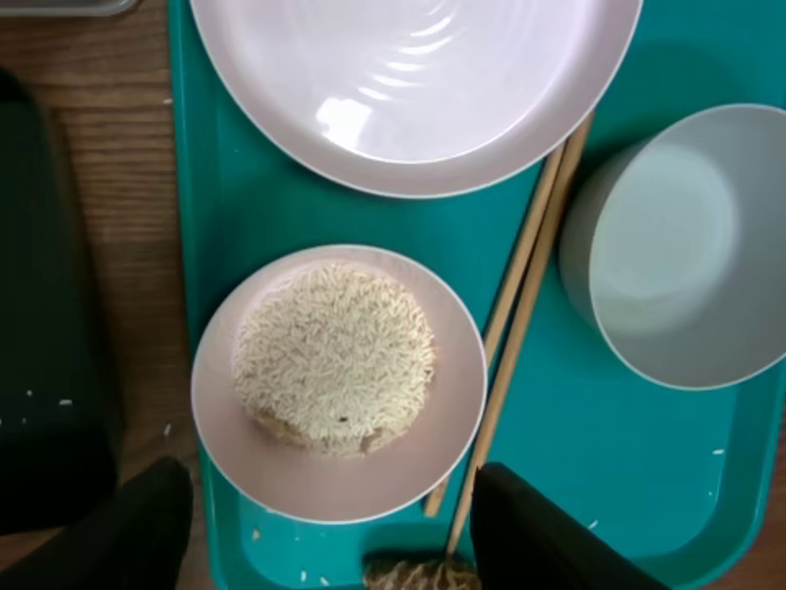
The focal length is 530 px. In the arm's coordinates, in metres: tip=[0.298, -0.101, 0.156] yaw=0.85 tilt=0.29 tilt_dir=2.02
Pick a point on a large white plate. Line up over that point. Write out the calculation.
Large white plate: at (418, 95)
Going straight down, the gripper lands at: (294, 307)
Offset right in the picture ≈ 0.054 m
Offset up in the picture ≈ 0.093 m
Picture right, in the arm's axes = (cos(yaw), sin(yaw)) = (cos(0.85), sin(0.85)) = (0.660, 0.751)
Picture up, in the arm's axes = (-sin(yaw), cos(yaw)) = (-0.751, 0.660)
Move = offset right × picture right + offset up × picture up = 0.054 × (0.660, 0.751) + 0.093 × (-0.751, 0.660) = (-0.034, 0.102) m
Target = tip + move = (0.298, -0.101) + (-0.034, 0.102) = (0.264, 0.001) m
Length of the move = √((-0.034)² + 0.102²) = 0.108 m
Lined up to begin with (within 0.02 m)? 0.108 ≥ 0.02, so no
